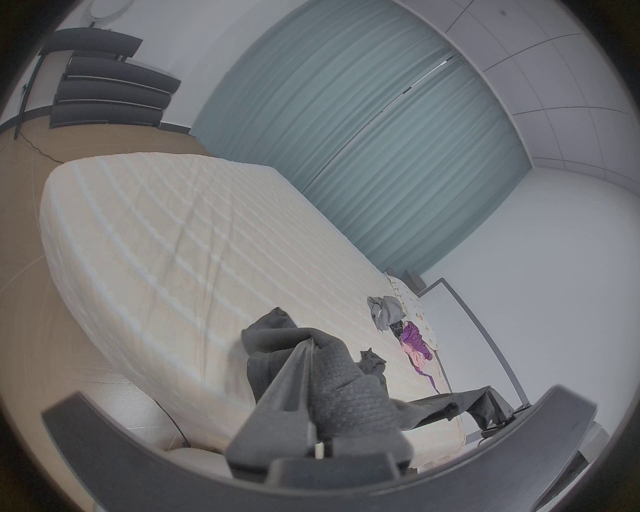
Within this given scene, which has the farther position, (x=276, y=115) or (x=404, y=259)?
(x=404, y=259)

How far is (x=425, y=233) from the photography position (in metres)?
1.742

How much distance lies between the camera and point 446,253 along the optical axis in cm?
180.2

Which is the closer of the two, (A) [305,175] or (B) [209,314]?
(B) [209,314]

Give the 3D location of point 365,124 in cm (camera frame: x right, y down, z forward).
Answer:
(44.0, -125.0, 137.0)

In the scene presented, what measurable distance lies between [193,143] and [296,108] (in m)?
1.260

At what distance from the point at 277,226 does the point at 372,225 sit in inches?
52.38

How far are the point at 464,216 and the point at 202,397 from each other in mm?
2412

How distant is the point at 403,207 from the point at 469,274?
963mm

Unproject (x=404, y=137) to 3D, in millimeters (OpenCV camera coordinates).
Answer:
(819, -1150, 1368)

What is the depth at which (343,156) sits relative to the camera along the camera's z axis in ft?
5.023

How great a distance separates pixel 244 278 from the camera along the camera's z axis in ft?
1.288

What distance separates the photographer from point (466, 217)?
1593mm

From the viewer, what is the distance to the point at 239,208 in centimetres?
57.4

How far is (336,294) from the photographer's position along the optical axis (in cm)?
67.6

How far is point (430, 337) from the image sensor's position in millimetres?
1135

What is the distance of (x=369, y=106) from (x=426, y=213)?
4.009 feet

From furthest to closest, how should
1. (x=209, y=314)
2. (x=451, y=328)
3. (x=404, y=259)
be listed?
(x=404, y=259), (x=451, y=328), (x=209, y=314)

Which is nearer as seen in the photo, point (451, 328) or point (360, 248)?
point (451, 328)

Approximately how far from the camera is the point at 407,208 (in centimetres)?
165.7

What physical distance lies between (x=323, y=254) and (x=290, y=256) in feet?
0.874

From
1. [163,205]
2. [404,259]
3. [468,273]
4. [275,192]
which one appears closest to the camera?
[163,205]

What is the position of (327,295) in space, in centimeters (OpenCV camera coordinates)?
(3.0, 14.4, 62.4)
